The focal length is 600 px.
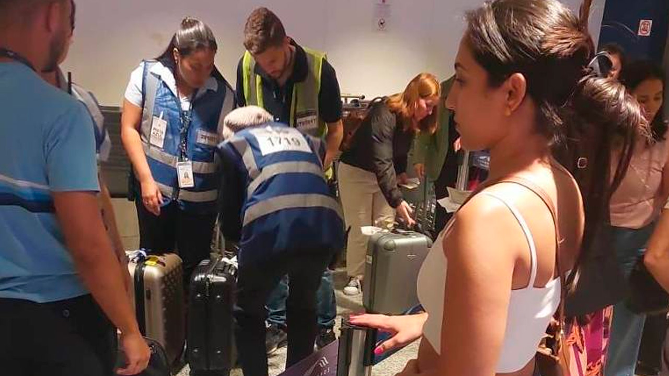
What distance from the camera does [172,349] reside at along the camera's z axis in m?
2.32

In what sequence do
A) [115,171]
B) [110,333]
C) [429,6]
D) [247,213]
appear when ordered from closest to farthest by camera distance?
1. [110,333]
2. [247,213]
3. [115,171]
4. [429,6]

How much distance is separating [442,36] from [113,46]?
2.46 meters

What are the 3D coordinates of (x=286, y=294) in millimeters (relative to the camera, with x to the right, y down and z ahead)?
(-222, 490, 2730)

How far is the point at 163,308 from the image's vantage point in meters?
2.22

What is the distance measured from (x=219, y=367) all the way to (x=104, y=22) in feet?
8.49

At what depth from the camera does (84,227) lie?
103cm

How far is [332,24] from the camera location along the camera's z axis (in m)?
4.41

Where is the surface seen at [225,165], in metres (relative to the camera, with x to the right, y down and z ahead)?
(-0.36, -0.07, 1.96)

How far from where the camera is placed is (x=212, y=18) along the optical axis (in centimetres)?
407

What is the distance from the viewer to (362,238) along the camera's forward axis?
3.24 meters

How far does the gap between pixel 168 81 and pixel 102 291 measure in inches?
54.8

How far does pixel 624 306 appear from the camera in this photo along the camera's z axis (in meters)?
2.02

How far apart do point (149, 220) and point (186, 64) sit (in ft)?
2.14

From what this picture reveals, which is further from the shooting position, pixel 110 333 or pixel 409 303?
pixel 409 303

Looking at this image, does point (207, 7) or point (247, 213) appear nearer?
point (247, 213)

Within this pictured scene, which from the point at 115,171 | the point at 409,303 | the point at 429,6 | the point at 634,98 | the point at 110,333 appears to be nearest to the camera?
the point at 634,98

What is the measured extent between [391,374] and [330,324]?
1.14 feet

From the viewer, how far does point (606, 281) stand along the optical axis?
1.64 meters

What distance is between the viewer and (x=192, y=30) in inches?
87.9

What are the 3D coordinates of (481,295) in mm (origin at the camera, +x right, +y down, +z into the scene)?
(178, 131, 723)

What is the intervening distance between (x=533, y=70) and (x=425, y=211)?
325 centimetres
